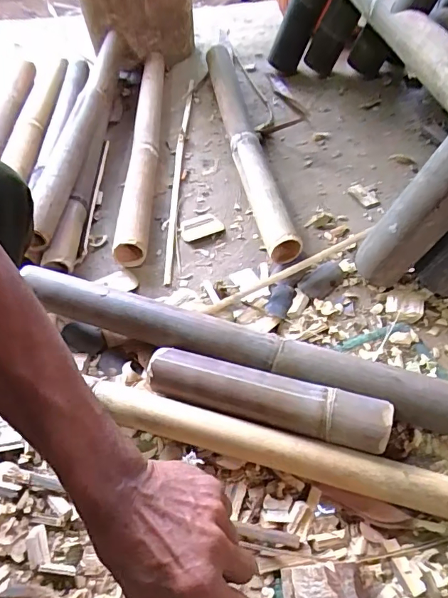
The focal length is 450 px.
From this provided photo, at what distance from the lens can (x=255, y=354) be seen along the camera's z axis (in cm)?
51.7

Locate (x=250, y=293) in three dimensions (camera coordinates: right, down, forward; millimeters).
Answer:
(36, -7, 619)

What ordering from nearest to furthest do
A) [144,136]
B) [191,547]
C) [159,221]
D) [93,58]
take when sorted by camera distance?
[191,547] < [159,221] < [144,136] < [93,58]

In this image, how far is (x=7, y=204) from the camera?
1.307ft

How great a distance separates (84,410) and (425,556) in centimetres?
35.1

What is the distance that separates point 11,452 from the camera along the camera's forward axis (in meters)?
0.514

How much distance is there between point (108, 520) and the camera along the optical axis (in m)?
0.312

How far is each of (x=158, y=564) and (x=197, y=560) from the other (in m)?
0.026

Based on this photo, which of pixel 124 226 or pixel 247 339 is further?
pixel 124 226

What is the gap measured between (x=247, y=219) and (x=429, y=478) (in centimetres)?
45.5

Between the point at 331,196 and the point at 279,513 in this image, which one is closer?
the point at 279,513

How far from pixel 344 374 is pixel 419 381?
0.078m

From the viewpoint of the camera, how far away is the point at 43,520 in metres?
0.474

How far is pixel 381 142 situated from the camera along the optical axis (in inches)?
32.72

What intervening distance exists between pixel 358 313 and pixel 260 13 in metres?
1.022

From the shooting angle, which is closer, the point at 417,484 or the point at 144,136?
the point at 417,484

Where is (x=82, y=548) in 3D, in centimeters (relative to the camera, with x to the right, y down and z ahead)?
(-14.3, 25.1, 45.5)

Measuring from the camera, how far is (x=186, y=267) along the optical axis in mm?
685

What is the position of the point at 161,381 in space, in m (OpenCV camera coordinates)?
(-0.070, 0.092, 0.509)

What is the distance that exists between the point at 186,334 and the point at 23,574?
11.47 inches

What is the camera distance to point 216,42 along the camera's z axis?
1.120 meters

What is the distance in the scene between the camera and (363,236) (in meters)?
0.633

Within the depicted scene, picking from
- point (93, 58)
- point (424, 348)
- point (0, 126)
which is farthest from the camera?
point (93, 58)
